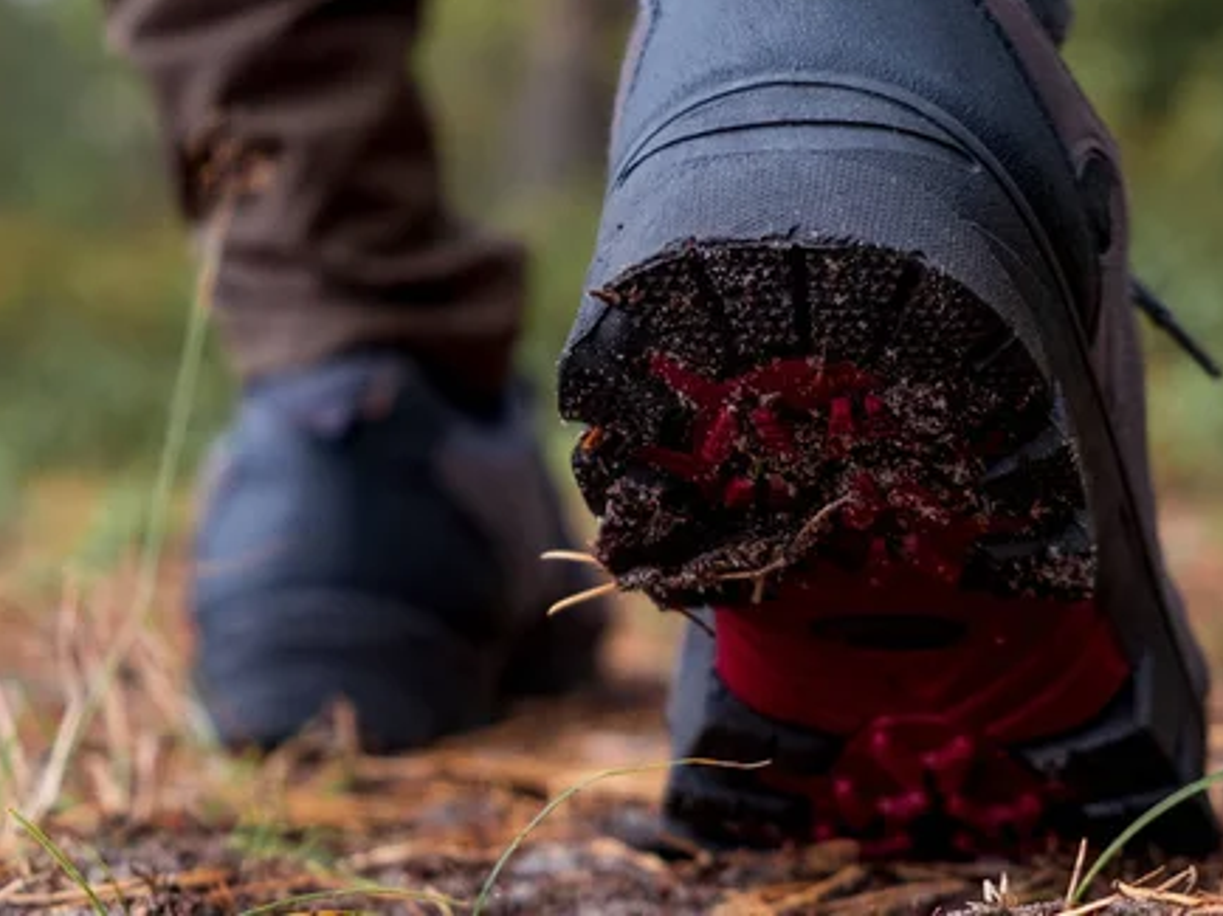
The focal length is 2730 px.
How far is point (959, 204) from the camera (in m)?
0.483
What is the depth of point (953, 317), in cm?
46.7
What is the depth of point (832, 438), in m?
0.477
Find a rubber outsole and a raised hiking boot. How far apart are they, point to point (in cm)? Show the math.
Rubber outsole: pixel (866, 553), depth ≈ 49.4 cm
Raised hiking boot: pixel (874, 387), depth ≈ 47.2 cm
Difference in the image plane ≈ 3.0 cm
Depth difference = 49.4 - 47.2 = 2.2 cm
Total distance = √(difference in the image plane² + depth difference²) = √(3.0² + 2.2²) = 3.7 cm
